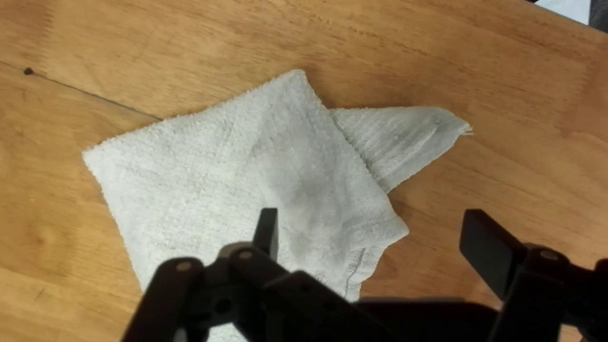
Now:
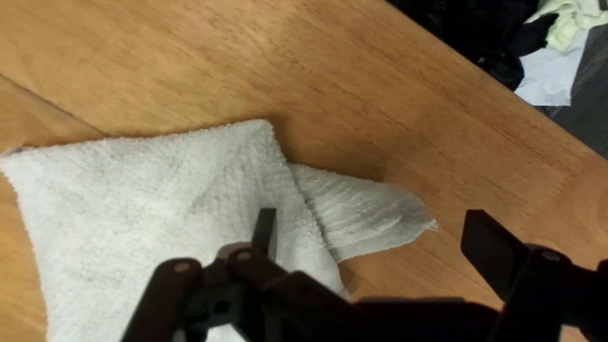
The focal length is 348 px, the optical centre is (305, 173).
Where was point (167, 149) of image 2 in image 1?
[218, 115]
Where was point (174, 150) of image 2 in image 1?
[224, 114]
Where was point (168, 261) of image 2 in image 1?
on the gripper
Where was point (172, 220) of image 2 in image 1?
[232, 181]
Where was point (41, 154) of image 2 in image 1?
[117, 140]
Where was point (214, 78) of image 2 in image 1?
[245, 48]
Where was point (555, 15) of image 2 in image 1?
out of view
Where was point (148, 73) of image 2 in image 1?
[189, 57]
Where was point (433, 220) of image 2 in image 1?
[466, 124]
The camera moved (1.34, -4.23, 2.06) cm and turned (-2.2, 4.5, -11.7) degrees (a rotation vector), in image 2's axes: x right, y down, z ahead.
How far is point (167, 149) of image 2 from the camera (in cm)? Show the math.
Same point in image 1: (218, 115)
Lens distortion: small
Without the rotation = (218, 115) rotated by (2.2, -4.5, 11.7) degrees = (203, 80)
Shift in y = 80 - 149 = -69 px
Pixels from centre = 80 - 173 = -93 px
Depth = (focal length * move down - pixels from centre * move ahead) / shift = (348 * (-4.23) - (-93) * 2.06) / (-69) = (-1472.04 - (-191.58)) / (-69) = -1280.46 / (-69) = 18.6 cm
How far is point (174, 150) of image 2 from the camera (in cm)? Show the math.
Same point in image 1: (224, 114)
Lens distortion: small
Without the rotation = (224, 114) rotated by (2.2, -4.5, 11.7) degrees = (210, 80)
Shift in y = 80 - 150 = -70 px
Pixels from centre = 80 - 173 = -93 px
Depth = (focal length * move down - pixels from centre * move ahead) / shift = (348 * (-4.23) - (-93) * 2.06) / (-70) = (-1472.04 - (-191.58)) / (-70) = -1280.46 / (-70) = 18.3 cm
